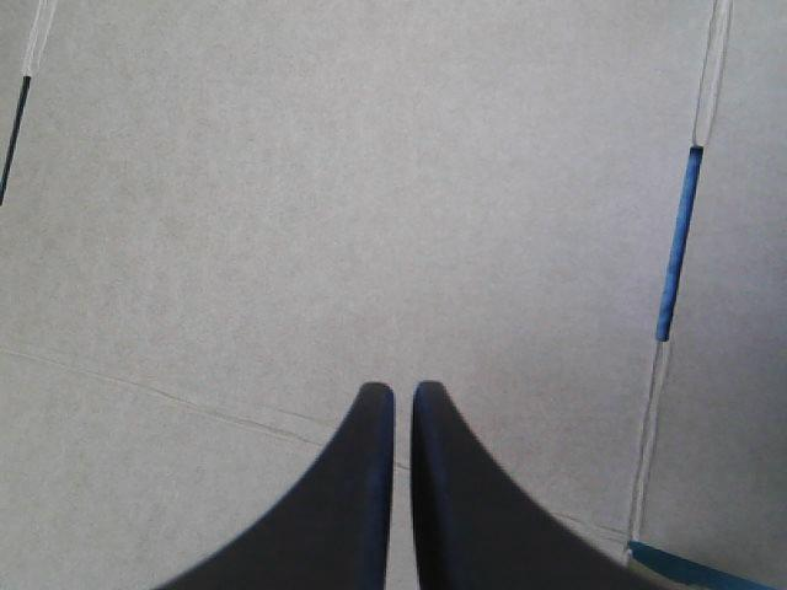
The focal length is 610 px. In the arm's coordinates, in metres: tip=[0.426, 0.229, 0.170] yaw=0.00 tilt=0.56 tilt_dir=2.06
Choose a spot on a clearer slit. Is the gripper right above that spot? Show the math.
Clearer slit: at (678, 246)
Spot straight below the gripper: (466, 393)
Error right in the image ≈ 0.067 m
Error up in the image ≈ 0.049 m
Image right, in the arm's axes = (cos(yaw), sin(yaw)) = (cos(0.00), sin(0.00)) = (1.000, 0.000)
Image up, in the arm's axes = (-sin(yaw), cos(yaw)) = (0.000, 1.000)
Move = error right * image right + error up * image up = 0.067 * (1.000, 0.000) + 0.049 * (0.000, 1.000) = (0.067, 0.049) m
New position = tip + move = (0.426, 0.229) + (0.067, 0.049) = (0.493, 0.278) m
Length of the move = sqrt(0.067^2 + 0.049^2) = 0.083 m
Lined up (within 0.02 m)? 0.083 >= 0.02, so no
